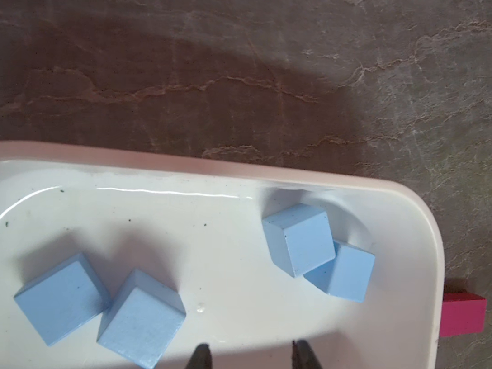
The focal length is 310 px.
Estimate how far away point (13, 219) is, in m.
0.146
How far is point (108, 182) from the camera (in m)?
0.158
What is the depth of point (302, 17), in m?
0.201
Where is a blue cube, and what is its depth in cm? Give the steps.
Location: (64, 296)
Edges: (46, 272), (80, 326)
Apparent size = sqrt((80 - 46)**2 + (326 - 272)**2) = 64 px
Actual size ~ 2.9 cm
Depth = focal length * actual size / apparent size = 310 * 2.9 / 64 = 14.0 cm
